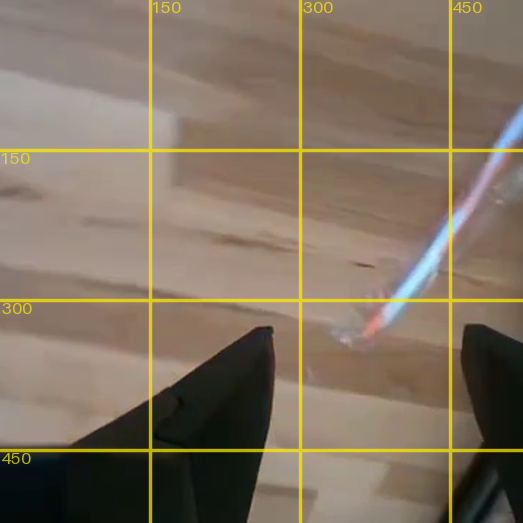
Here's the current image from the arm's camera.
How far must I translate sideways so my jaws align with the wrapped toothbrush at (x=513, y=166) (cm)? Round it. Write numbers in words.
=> seven centimetres to the right
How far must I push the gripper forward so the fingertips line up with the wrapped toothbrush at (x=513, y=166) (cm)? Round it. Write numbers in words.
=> twelve centimetres
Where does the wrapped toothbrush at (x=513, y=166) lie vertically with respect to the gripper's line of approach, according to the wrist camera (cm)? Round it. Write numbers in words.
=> two centimetres up
